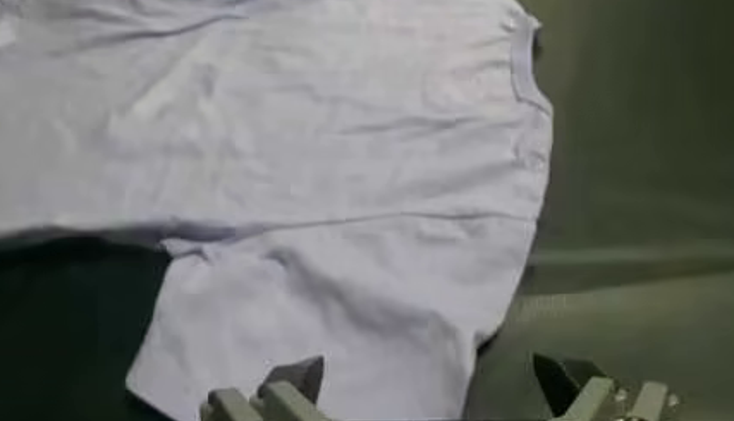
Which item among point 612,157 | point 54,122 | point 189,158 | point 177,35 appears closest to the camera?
point 612,157

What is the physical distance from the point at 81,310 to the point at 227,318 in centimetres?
8.7

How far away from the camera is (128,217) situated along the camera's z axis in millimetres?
356

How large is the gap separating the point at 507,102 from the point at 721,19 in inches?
8.81

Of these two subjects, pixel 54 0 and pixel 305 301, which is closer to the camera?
pixel 305 301

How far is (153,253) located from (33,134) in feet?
0.61

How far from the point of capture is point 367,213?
0.34 m

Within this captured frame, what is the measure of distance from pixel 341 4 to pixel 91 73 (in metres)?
0.24

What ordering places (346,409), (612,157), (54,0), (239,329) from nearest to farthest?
(346,409)
(239,329)
(612,157)
(54,0)

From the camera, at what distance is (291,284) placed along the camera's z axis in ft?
1.02

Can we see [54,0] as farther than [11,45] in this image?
Yes

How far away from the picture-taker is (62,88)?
50.2 cm

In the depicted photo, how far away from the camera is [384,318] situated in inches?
11.09

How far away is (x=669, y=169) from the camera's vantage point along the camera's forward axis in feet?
1.13

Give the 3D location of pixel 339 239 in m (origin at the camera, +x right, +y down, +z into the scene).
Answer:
(-0.016, 0.017, 0.332)

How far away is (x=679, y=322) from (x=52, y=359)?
317mm

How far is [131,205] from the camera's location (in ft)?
1.22

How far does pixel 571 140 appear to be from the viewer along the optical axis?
1.234 ft

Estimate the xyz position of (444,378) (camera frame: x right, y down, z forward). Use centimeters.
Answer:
(3.5, 7.7, 25.3)

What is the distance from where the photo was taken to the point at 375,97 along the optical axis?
439 mm

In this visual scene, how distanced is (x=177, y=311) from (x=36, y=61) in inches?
14.65

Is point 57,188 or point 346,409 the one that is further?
point 57,188

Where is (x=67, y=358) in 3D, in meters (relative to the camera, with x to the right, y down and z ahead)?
(-0.153, 0.076, 0.296)
